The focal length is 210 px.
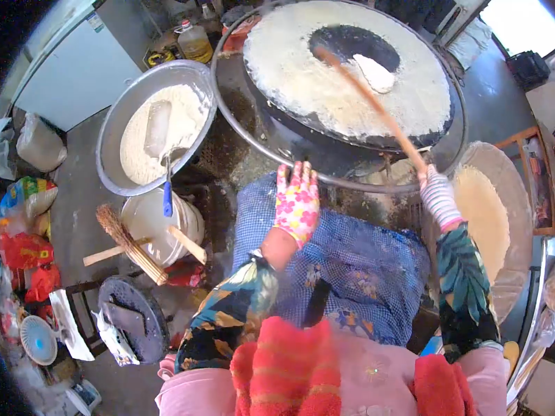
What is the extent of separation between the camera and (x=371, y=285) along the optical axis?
1.455ft

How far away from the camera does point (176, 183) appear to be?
82.5cm

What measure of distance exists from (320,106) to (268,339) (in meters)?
0.43

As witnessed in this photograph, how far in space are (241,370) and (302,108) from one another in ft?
1.50

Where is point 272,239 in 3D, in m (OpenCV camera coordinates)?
(-0.009, 0.052, 0.361)

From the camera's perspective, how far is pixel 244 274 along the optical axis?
0.33 meters

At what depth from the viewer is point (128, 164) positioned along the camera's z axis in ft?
2.24

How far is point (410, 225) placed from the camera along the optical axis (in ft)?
2.80

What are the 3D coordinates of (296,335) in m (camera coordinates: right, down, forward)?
(0.018, 0.134, 0.196)

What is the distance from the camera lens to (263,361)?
15.9cm

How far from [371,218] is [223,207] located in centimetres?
66.3

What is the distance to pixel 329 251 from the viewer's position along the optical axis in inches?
19.20

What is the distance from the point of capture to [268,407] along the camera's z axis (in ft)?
0.38

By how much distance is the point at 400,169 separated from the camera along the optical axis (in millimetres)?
925

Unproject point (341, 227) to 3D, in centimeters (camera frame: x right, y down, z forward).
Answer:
(16.8, 5.2, 54.1)

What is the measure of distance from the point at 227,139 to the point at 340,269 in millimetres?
755

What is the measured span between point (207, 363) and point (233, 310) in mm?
107
